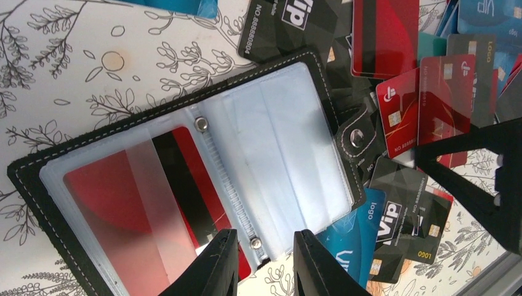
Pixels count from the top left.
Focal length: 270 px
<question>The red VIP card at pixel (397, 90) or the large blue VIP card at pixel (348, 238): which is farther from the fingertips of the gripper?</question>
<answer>red VIP card</answer>
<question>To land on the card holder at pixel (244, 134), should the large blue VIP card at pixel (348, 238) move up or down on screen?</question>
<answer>up</answer>
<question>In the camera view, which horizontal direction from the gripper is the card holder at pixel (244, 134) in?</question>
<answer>left</answer>
